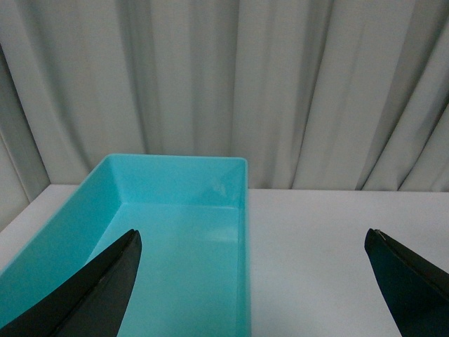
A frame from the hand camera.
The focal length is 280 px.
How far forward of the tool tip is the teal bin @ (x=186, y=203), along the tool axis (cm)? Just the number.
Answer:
34.3
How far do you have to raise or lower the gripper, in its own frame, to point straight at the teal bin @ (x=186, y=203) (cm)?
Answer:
23.8 down
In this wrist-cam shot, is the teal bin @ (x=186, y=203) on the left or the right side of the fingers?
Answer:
left
